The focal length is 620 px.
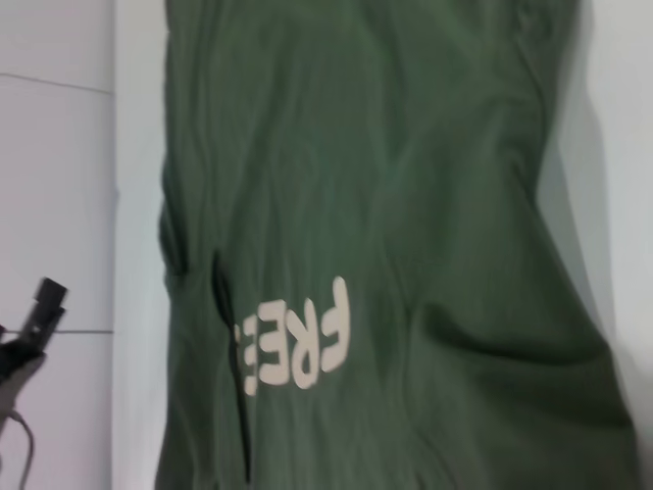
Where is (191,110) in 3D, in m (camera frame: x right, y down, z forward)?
(-0.130, -0.127, 0.571)

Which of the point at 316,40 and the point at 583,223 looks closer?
the point at 583,223

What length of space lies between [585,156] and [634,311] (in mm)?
52

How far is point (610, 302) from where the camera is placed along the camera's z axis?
0.190m

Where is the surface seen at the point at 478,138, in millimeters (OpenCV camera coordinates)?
(55, -42, 235)

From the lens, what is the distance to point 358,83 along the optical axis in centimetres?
31.9

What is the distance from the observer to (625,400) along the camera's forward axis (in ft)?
0.604

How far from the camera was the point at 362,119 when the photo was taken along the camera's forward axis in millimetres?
314

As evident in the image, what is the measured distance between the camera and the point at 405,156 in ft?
0.906

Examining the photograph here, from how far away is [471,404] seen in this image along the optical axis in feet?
0.733

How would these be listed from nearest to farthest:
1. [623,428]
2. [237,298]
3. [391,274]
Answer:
[623,428], [391,274], [237,298]

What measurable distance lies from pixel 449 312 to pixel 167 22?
1.764 ft

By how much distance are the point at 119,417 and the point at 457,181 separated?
71.7 cm

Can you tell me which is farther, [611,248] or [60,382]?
[60,382]

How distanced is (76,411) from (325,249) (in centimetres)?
67.9

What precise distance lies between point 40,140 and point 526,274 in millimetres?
895

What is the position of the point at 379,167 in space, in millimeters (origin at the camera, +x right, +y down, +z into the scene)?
(22, -39, 295)

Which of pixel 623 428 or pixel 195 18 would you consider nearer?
pixel 623 428

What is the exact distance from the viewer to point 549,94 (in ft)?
0.706

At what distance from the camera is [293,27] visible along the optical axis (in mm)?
391

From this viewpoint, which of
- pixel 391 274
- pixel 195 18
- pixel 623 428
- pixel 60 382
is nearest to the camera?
pixel 623 428

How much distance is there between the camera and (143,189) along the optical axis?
75.9 centimetres
